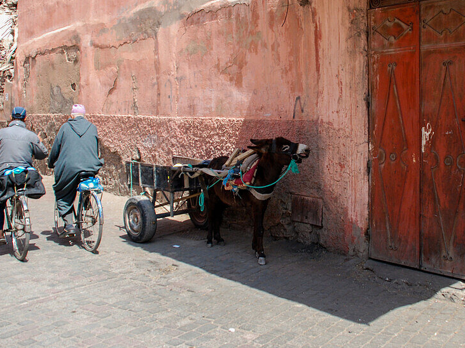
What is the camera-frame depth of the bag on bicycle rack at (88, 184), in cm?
621.5
